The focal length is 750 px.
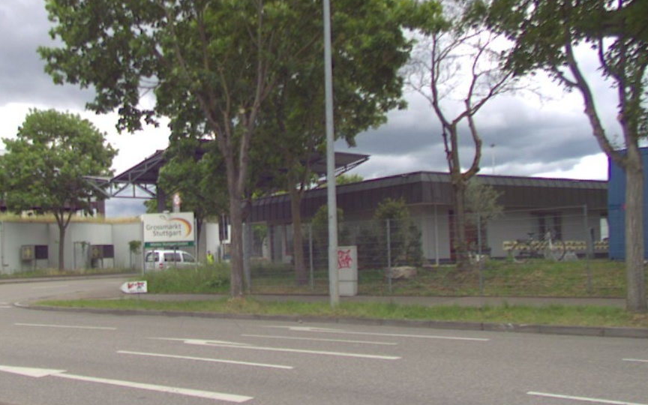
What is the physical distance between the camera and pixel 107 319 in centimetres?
1870

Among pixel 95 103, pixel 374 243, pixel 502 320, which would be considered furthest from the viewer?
pixel 374 243

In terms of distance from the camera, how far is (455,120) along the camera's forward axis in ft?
78.0

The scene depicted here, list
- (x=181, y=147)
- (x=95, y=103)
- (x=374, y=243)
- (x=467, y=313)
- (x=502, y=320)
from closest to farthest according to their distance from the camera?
(x=502, y=320)
(x=467, y=313)
(x=95, y=103)
(x=374, y=243)
(x=181, y=147)

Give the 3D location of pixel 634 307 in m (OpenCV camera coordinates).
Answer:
(6.16, 2.11, 16.79)

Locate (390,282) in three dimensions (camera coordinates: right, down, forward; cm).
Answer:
(177, 218, 2174)

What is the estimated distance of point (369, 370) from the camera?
8.99 m

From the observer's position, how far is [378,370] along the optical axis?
8924 mm

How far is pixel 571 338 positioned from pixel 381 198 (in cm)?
1776

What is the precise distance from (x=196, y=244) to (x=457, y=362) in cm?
2015

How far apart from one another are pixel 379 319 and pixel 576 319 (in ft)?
11.9

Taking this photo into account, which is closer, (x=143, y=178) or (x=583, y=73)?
(x=583, y=73)

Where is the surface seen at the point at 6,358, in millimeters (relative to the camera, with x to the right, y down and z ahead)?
(-4549, 2184, 10089)

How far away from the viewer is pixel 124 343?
38.8 feet

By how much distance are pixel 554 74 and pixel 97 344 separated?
10.1m

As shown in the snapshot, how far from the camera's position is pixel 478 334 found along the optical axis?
14.2 metres

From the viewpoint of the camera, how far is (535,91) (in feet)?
75.3

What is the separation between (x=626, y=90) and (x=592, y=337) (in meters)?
4.48

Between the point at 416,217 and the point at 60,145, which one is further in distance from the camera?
the point at 60,145

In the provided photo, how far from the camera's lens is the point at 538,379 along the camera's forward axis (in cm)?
836

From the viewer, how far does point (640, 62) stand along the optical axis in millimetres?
15947

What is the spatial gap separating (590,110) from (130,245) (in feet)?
178

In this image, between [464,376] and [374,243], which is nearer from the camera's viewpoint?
[464,376]
